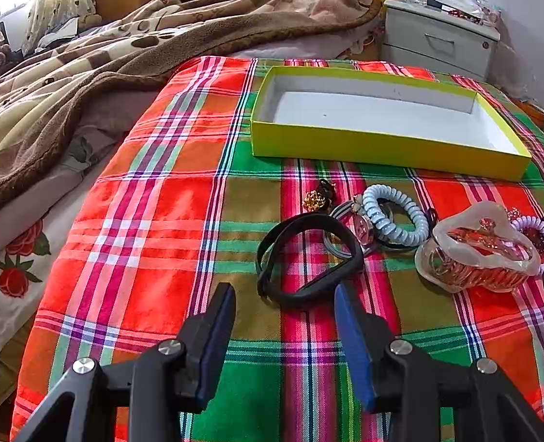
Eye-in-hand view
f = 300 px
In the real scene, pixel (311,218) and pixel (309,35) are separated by 62.9 cm, point to point.
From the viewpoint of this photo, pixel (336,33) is 67.1 cm away.
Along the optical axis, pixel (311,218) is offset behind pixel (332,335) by 3.7 cm.
